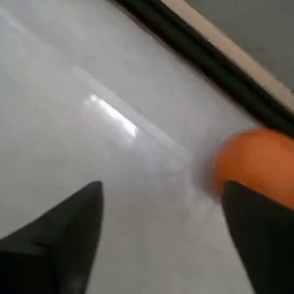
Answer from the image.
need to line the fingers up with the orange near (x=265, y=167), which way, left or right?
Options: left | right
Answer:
right
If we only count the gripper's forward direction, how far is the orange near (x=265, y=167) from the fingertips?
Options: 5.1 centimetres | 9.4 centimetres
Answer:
9.4 centimetres
